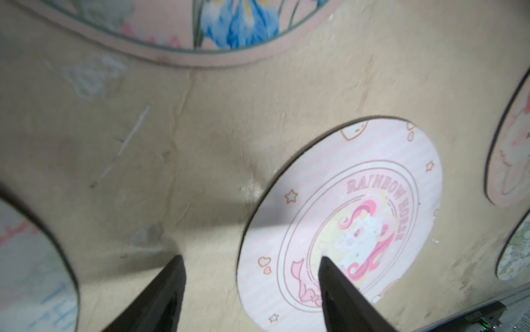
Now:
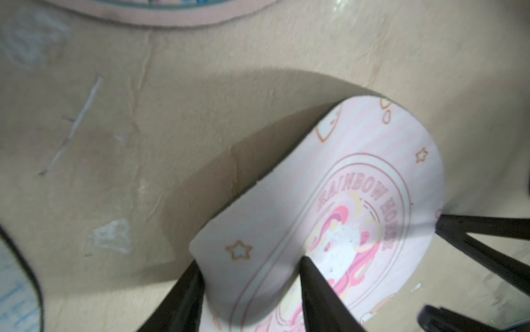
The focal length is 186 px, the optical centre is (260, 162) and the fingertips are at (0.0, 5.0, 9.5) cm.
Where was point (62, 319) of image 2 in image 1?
[95, 316]
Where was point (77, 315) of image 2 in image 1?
[108, 312]
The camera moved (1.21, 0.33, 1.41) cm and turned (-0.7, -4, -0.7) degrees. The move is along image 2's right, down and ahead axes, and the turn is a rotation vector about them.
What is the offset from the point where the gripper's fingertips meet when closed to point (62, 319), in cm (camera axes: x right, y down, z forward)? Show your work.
Same point in image 1: (95, 316)
Lens distortion: small
Corrected for the turn = (95, 316) rotated by (0.7, 4, 0.7) degrees = (117, 302)
Parallax in x = 117 − 62 = 55 px
Pixels from centre = 117 − 260 = -143 px
Depth = (focal length × move right − pixels from centre × move ahead) / parallax = (186 × 1.21 − (-143) × 1.41) / 55 = (225.06 − (-201.63)) / 55 = 426.69 / 55 = 7.8 cm
Right of the camera ≈ -8.3 cm
Down from the camera ≈ 6.2 cm
From the fingertips = (right, down, depth) − fingertips = (-8.3, 6.2, 7.8) − (0.0, 5.0, 9.5) = (-8.3, 1.2, -1.7) cm
If I closed now, would that point be between the fingertips? no
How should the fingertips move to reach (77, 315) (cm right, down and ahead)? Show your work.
Same point in image 1: (108, 312)
Lens distortion: small
Corrected for the turn = (108, 312) rotated by (0.7, 4, 0.7) degrees = (128, 299)
Parallax in x = 128 − 77 = 51 px
Pixels from centre = 128 − 260 = -132 px
Depth = (focal length × move right − pixels from centre × move ahead) / parallax = (186 × 1.21 − (-132) × 1.41) / 51 = (225.06 − (-186.12)) / 51 = 411.18 / 51 = 8.1 cm
Right of the camera ≈ -8.0 cm
Down from the camera ≈ 6.2 cm
From the fingertips = (right, down, depth) − fingertips = (-8.0, 6.2, 8.1) − (0.0, 5.0, 9.5) = (-8.0, 1.2, -1.4) cm
If I closed now, would that point be between the fingertips? no
